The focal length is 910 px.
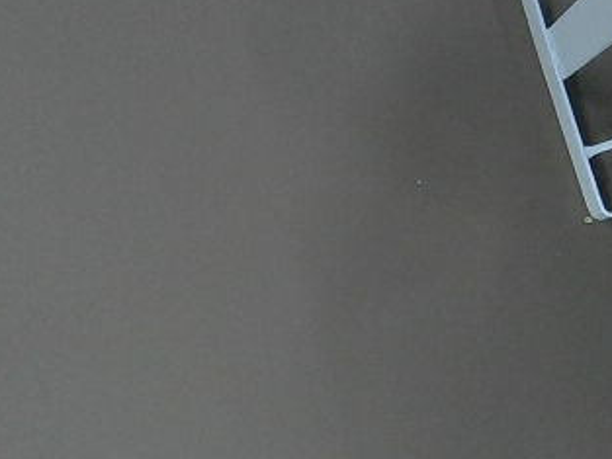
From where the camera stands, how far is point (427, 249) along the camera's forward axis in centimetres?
36.3

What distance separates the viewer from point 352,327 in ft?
1.182

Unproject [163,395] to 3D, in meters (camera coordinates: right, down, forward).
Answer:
(-0.057, 0.066, 0.357)

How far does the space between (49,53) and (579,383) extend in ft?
0.811

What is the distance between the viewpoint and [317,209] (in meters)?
0.363

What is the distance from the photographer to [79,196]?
362mm

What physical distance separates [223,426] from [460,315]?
104mm

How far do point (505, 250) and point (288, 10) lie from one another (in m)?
0.128

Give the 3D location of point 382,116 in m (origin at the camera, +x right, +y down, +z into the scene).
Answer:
(0.030, -0.045, 0.366)

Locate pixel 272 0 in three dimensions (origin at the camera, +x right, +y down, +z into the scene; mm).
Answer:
(-13, -89, 369)

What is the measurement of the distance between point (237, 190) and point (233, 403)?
0.277 feet

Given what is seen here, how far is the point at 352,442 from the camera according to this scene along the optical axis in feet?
1.171

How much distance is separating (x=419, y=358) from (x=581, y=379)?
0.217 feet

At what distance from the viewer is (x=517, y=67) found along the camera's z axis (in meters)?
0.369

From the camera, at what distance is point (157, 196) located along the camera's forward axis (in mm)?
363

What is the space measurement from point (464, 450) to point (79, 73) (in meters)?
0.213

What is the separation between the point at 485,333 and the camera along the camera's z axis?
14.21 inches

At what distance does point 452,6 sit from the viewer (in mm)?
370
